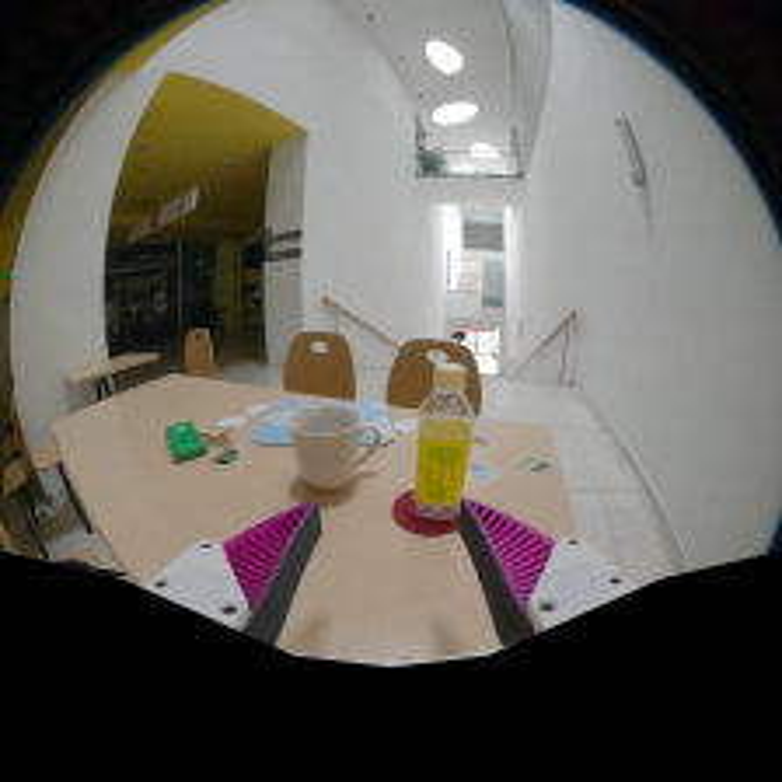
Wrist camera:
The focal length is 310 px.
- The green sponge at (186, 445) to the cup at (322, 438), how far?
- 295 mm
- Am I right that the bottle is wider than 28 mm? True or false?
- true
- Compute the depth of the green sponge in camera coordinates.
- 434 mm
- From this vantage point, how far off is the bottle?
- 289 mm
